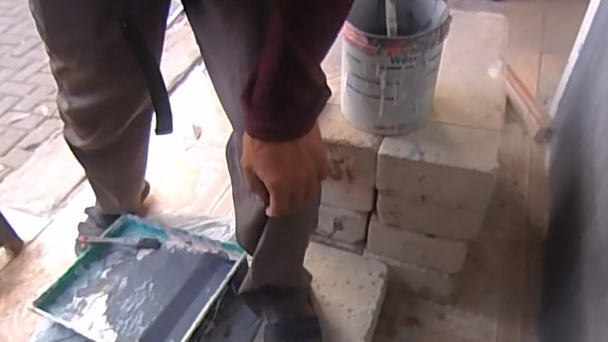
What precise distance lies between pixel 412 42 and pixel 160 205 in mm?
869

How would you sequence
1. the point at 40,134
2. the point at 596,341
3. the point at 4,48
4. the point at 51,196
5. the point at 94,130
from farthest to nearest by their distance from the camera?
the point at 4,48 → the point at 40,134 → the point at 51,196 → the point at 94,130 → the point at 596,341

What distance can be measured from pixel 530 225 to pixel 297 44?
100.0 cm

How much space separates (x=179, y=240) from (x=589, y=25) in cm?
114.2

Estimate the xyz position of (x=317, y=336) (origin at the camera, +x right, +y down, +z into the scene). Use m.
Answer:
(0.025, 0.300, 0.822)

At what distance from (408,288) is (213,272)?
0.440 meters

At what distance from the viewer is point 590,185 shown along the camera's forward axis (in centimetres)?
84.1

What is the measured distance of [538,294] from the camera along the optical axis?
1015 mm

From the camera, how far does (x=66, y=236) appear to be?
1237mm

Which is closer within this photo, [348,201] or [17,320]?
[348,201]

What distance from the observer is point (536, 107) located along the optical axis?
144.1cm

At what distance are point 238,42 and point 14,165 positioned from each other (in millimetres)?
1759

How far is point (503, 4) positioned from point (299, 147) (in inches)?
76.55

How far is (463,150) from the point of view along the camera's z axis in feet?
2.582

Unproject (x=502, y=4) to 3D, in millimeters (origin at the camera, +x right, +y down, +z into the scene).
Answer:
(892, -746, 2037)

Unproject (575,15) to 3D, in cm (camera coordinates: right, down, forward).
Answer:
(112.7, -64.5, 188.3)

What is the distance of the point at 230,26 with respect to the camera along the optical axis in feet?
1.585

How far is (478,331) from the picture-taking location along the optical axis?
3.176 ft

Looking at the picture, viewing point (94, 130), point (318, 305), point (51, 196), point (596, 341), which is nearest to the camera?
point (596, 341)

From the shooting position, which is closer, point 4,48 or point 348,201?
point 348,201

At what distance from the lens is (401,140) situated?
32.11 inches

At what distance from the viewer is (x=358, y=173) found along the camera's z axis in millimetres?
852

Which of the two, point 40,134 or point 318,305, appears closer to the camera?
point 318,305
